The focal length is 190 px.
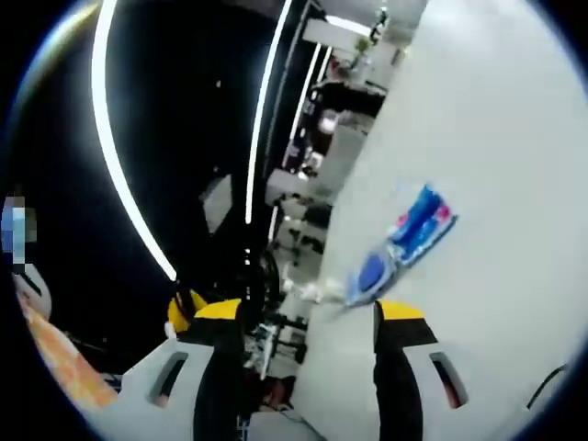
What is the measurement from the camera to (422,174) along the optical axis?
32.6 cm

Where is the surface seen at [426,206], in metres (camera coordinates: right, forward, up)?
(0.184, 0.249, 0.013)

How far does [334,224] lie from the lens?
105.5 cm

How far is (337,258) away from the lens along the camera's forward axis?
75.5 cm

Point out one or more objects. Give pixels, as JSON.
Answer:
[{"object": "black cable", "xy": [546, 381]}]

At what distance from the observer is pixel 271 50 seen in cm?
280.3

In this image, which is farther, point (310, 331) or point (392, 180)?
point (310, 331)

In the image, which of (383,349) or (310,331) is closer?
(383,349)

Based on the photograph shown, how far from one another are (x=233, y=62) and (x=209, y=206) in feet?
8.228

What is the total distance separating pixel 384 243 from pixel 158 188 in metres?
2.778

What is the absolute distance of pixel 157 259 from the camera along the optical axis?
6.915ft

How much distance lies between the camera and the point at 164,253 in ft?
7.384

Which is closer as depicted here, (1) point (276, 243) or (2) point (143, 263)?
(2) point (143, 263)

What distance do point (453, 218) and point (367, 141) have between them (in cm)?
79.7

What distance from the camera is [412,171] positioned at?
369 mm

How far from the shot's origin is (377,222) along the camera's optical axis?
1.599ft

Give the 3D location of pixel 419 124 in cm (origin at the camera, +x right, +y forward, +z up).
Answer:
(28.1, 37.4, 22.0)

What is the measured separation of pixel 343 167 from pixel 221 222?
3.296 m
